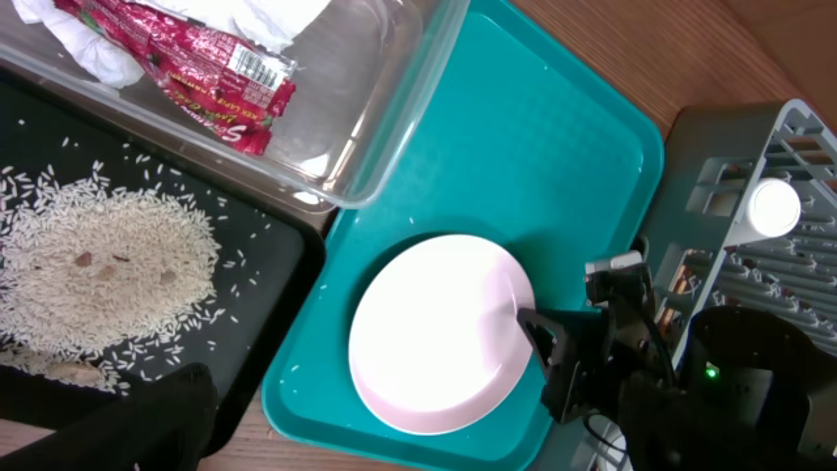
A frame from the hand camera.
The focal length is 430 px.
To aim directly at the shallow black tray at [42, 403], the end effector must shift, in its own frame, down.
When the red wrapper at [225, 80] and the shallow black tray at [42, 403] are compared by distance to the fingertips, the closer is the red wrapper.
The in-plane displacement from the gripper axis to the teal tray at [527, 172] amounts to 10 centimetres right and 5 centimetres down.
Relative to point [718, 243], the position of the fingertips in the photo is lower.
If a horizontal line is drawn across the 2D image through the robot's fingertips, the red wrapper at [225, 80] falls above it.
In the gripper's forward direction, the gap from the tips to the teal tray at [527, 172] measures 33 centimetres.
